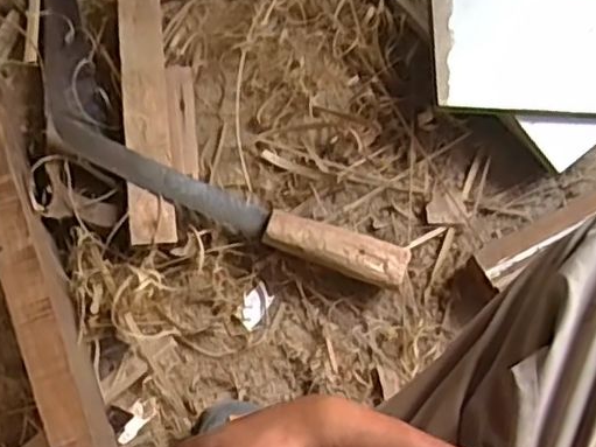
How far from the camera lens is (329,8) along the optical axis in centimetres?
83.2

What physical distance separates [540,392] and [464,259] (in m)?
0.334

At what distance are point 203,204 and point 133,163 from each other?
0.080m

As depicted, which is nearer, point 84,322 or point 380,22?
point 84,322

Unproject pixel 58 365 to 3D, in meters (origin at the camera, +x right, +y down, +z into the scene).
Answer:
(-0.219, 0.131, 0.658)

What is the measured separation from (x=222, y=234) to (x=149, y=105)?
0.505 ft

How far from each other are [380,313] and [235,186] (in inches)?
8.06

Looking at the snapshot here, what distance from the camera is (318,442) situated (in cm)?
39.6

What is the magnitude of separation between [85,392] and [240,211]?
23.3cm

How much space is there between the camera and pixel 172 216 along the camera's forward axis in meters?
0.737

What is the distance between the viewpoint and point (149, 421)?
719 millimetres

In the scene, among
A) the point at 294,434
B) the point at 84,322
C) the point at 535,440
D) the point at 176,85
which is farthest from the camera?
the point at 176,85

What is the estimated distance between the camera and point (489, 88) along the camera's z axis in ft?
2.542

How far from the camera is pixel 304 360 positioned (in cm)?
74.0

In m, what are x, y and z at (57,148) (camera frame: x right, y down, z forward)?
(-0.242, -0.074, 0.746)

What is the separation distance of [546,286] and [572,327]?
43 mm

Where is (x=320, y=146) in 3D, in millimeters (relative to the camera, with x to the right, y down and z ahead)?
(25, -83, 801)

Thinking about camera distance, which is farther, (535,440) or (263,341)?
(263,341)

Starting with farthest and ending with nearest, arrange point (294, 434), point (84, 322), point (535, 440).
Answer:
1. point (84, 322)
2. point (535, 440)
3. point (294, 434)

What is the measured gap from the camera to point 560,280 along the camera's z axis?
480 millimetres

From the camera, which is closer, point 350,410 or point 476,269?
point 350,410

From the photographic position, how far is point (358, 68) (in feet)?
2.644

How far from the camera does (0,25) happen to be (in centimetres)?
82.9
